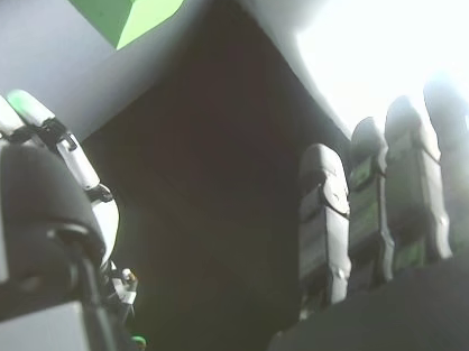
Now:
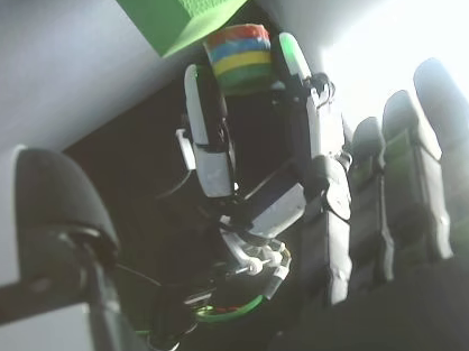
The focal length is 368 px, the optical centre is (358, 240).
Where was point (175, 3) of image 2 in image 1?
out of view
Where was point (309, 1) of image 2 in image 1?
out of view
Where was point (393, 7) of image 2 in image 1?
out of view
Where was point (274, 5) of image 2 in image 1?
out of view
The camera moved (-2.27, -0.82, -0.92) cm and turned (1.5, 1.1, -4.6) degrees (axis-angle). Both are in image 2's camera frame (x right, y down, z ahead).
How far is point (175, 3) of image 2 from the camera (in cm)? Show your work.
Same point in image 1: out of view, so can't triangulate
Depth ~ 22.1 cm
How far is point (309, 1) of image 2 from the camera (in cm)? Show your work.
Same point in image 1: out of view, so can't triangulate
Depth ~ 51.1 cm
